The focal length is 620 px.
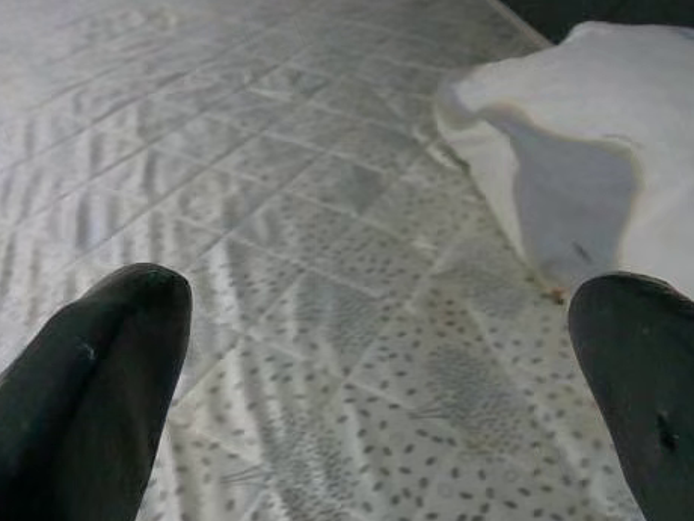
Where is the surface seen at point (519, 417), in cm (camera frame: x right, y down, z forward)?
(13.4, 12.2, 47.9)

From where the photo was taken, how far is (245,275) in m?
0.576

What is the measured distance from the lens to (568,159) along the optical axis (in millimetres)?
534

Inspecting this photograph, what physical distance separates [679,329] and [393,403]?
0.415 metres

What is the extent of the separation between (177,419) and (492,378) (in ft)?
0.825

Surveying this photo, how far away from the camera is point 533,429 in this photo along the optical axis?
1.546ft

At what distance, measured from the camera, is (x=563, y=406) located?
489 millimetres

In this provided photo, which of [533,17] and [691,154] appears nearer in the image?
[691,154]

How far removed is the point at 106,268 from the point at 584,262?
427mm

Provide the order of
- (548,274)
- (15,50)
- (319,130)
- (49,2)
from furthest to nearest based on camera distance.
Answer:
(49,2) → (15,50) → (319,130) → (548,274)

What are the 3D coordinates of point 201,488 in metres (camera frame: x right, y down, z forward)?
(-0.100, 0.157, 0.421)

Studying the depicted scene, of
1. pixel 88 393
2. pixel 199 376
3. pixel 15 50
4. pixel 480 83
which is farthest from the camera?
pixel 15 50

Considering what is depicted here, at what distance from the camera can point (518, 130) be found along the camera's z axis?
23.08 inches

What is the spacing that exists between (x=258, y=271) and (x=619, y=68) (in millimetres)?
380

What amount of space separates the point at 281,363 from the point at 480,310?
189 millimetres

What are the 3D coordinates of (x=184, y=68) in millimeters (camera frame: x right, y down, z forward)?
(-234, -276, 885)

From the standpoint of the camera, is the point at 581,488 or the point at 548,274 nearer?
the point at 581,488

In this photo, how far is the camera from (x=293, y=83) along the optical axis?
0.858 metres

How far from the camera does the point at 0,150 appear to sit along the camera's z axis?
72.5 centimetres

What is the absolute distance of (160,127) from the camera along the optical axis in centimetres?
76.5

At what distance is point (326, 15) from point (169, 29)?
258 millimetres

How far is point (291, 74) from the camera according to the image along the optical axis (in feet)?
2.889

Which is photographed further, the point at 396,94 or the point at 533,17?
the point at 533,17
